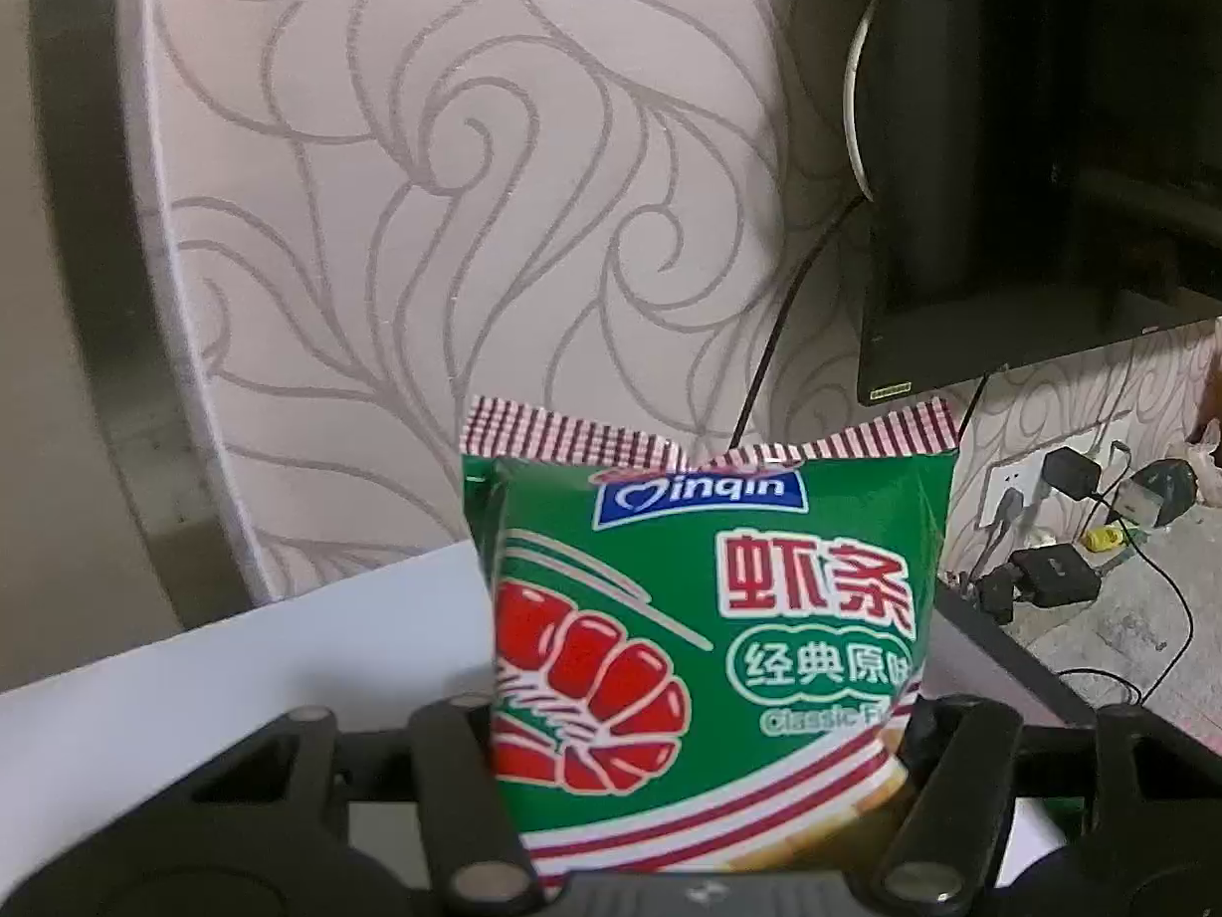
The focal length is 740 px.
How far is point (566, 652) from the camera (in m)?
0.091
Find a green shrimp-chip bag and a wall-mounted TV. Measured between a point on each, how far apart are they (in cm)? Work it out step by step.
Green shrimp-chip bag: at (711, 638), depth: about 9.0 cm
Wall-mounted TV: at (1071, 72), depth: about 50.9 cm
Gap in the image plane: about 49.1 cm
Depth gap = 50.9 - 9.0 = 41.9 cm
Straight-line distance = sqrt(gap in the image plane^2 + depth gap^2) = sqrt(49.1^2 + 41.9^2) = 64.5 cm
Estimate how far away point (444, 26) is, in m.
0.360
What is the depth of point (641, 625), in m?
0.091
